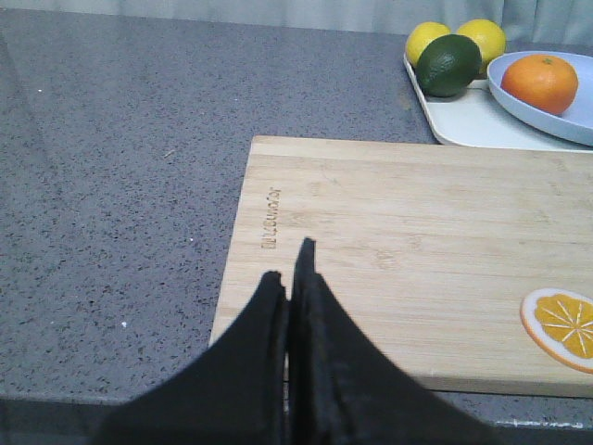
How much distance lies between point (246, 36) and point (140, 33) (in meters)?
0.16

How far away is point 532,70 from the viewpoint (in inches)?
18.84

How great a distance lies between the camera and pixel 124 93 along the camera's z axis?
1.718 ft

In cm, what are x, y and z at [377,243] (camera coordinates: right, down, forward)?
(5.6, 2.9, 31.9)

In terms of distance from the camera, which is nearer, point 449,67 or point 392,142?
point 392,142

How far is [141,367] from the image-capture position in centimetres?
25.3

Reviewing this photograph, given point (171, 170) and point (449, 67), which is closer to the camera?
point (171, 170)

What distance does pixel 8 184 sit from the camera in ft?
1.24

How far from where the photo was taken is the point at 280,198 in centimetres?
35.3

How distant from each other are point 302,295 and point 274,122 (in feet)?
1.28

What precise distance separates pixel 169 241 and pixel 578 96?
52.5 cm

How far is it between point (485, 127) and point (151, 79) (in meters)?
0.39

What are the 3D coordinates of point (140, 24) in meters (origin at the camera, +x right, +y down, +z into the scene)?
(-0.247, -0.279, 0.720)

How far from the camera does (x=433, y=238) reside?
0.33 metres

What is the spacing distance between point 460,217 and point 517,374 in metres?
0.13

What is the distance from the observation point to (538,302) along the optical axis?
279mm

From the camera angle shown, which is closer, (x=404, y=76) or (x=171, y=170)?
(x=171, y=170)

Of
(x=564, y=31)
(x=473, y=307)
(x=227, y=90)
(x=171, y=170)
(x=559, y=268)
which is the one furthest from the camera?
(x=564, y=31)

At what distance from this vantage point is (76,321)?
0.28 meters

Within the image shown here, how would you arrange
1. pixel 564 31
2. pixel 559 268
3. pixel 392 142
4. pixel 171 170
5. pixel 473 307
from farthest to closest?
pixel 564 31 → pixel 392 142 → pixel 171 170 → pixel 559 268 → pixel 473 307

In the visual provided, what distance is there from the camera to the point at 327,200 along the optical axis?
35.5 cm

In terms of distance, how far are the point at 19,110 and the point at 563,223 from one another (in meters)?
0.52

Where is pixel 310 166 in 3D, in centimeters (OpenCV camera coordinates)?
(1.2, -3.1, 39.1)
